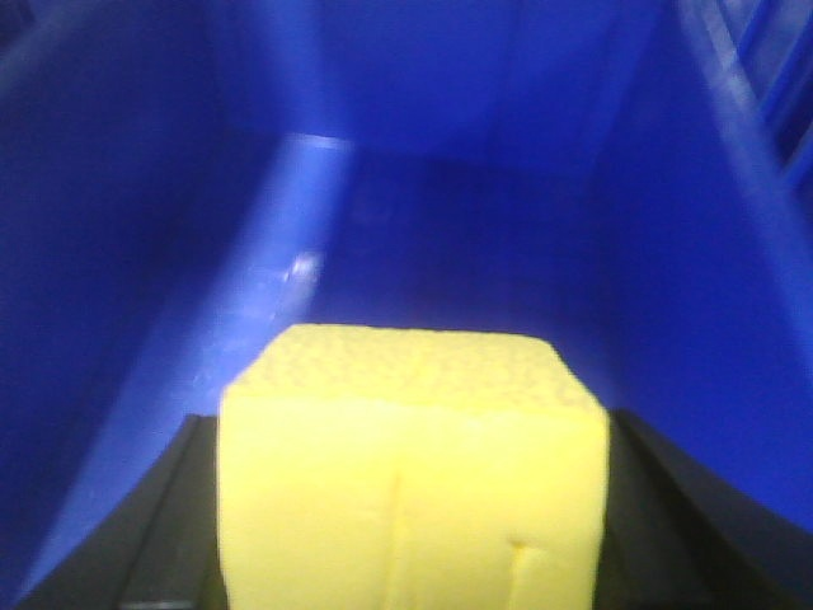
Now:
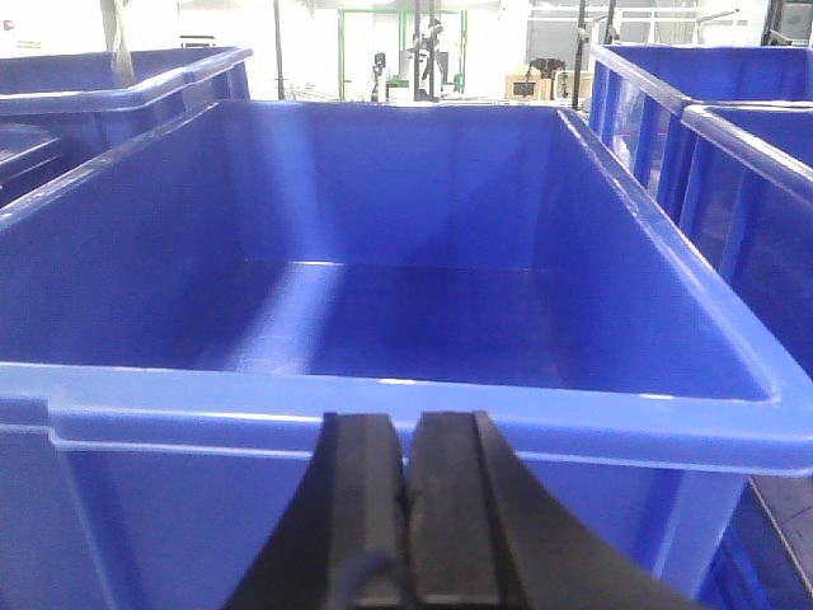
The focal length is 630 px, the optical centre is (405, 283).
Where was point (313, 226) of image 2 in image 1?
[315, 94]
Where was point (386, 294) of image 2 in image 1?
[404, 205]
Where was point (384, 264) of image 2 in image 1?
[404, 150]
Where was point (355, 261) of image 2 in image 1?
[367, 141]
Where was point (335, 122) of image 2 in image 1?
out of view
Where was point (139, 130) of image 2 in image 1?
out of view
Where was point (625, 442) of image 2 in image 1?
out of view
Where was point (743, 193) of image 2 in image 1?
out of view
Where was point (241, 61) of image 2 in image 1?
out of view
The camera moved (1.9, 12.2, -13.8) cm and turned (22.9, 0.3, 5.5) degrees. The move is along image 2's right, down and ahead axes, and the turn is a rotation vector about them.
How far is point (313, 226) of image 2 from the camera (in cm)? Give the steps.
Same point in image 1: (315, 94)
Lens distortion: small
With the camera's turn undone = (315, 94) rotated by (-22.9, -0.3, -5.5) degrees = (310, 360)
Shift in y = 360 - 226 = 134 px
Pixels from centre = 360 - 283 = 77 px
Depth = (focal length * move down - pixels from centre * move ahead) / shift = (630 * 12.2 - 77 * (-13.8)) / 134 = (7686 - (-1062.6)) / 134 = 8748.6 / 134 = 65.3 cm
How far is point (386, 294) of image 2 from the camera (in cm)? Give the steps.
Same point in image 1: (404, 205)
Lens distortion: small
With the camera's turn undone = (404, 205) rotated by (-22.9, -0.3, -5.5) degrees = (405, 462)
Shift in y = 462 - 294 = 168 px
Pixels from centre = 462 - 283 = 179 px
Depth = (focal length * move down - pixels from centre * move ahead) / shift = (630 * 12.2 - 179 * (-13.8)) / 168 = (7686 - (-2470.2)) / 168 = 10156.2 / 168 = 60.5 cm
